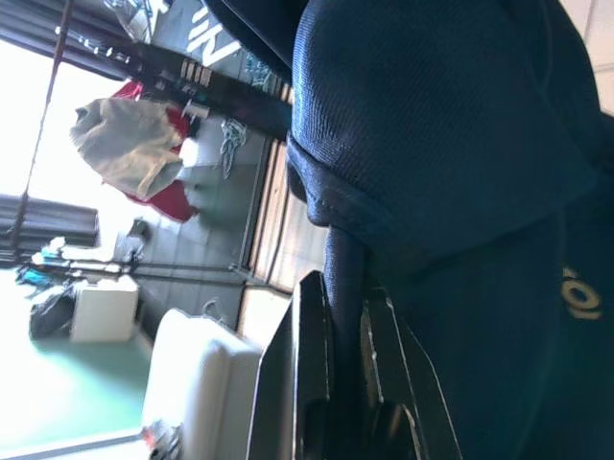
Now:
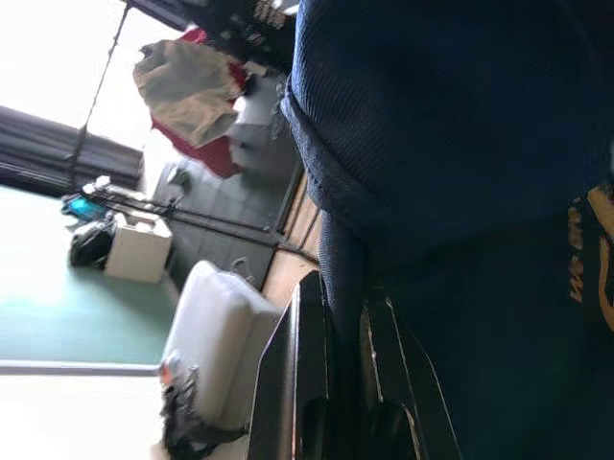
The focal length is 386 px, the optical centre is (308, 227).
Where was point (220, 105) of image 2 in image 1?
[162, 156]
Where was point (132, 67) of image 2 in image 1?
[68, 131]
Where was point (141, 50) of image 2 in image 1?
[76, 111]
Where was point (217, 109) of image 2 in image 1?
[159, 160]
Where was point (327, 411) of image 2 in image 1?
on the gripper
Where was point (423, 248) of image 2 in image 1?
on the gripper
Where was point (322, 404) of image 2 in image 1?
on the gripper
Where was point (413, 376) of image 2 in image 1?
on the gripper
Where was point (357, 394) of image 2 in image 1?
on the gripper
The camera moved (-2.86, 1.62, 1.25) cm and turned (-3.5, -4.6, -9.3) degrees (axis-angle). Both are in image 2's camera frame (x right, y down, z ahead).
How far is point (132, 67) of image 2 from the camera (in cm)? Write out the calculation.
In image 1: (68, 131)
Lens distortion: small
Corrected for the turn = (68, 131) rotated by (3.5, 4.6, 9.3) degrees = (124, 76)
Parallax in y = 76 − 67 = 9 px, too small to triangulate
Estimated depth ≈ 99.9 cm
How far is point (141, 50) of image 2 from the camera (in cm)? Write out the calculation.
In image 1: (76, 111)
Lens distortion: small
Corrected for the turn = (76, 111) rotated by (3.5, 4.6, 9.3) degrees = (134, 57)
Parallax in x = 134 − 141 = -7 px, too small to triangulate
Estimated depth ≈ 102.9 cm
